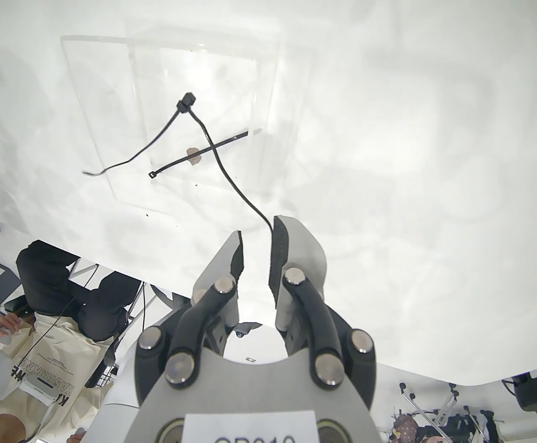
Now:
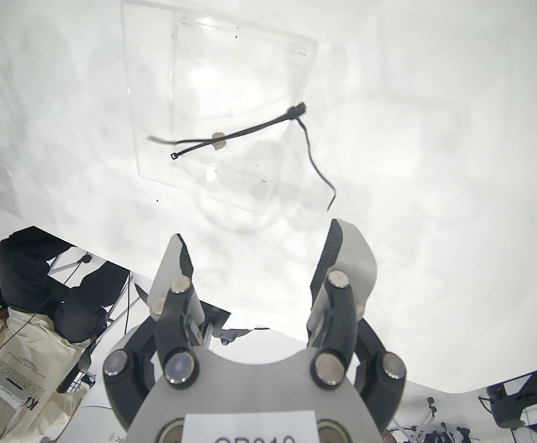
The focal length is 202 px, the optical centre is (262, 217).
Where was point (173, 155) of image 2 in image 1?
[151, 174]
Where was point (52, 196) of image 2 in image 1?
[53, 215]
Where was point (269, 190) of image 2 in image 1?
[251, 197]
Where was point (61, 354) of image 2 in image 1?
[87, 352]
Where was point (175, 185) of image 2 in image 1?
[160, 200]
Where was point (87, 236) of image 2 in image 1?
[89, 249]
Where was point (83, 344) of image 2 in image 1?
[107, 341]
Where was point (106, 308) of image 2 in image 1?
[126, 308]
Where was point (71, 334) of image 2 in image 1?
[95, 334]
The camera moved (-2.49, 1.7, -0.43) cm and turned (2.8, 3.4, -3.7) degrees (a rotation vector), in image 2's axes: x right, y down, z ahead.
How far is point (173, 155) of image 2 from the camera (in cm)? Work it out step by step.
Same point in image 1: (151, 174)
Lens distortion: small
Without the rotation = (151, 174) rotated by (-2.8, -3.4, 3.7) degrees = (139, 175)
Shift in x = 139 - 173 = -34 px
Pixels from centre = 139 - 262 = -123 px
Depth = (focal length * move right - pixels from centre * move ahead) / shift = (202 * (-2.49) - (-123) * (-0.43)) / (-34) = (-502.98 - 52.89) / (-34) = -555.87 / (-34) = 16.3 cm
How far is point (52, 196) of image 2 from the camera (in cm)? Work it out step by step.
Same point in image 1: (53, 215)
Lens distortion: too large to triangulate
Depth by eye ~ 23.3 cm
